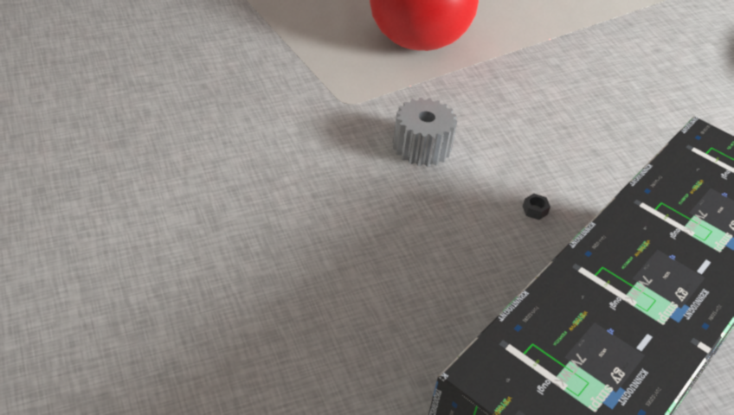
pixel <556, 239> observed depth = 45 cm
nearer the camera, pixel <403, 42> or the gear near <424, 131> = the gear near <424, 131>
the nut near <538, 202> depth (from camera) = 47 cm
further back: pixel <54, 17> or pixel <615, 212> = pixel <54, 17>
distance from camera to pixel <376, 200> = 46 cm
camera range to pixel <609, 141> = 52 cm
